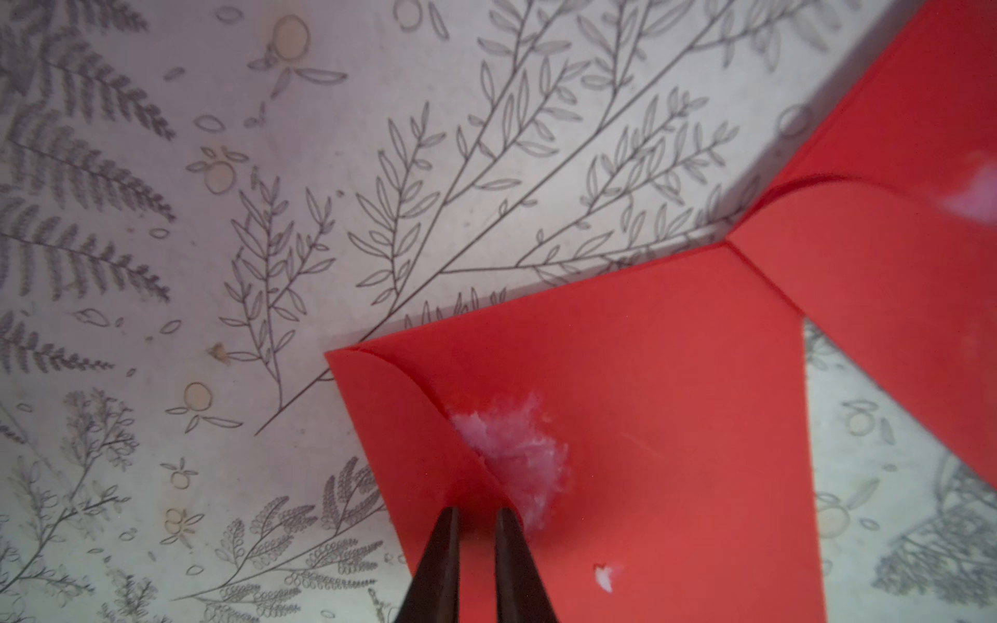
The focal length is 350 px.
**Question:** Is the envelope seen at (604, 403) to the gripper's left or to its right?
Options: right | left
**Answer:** right

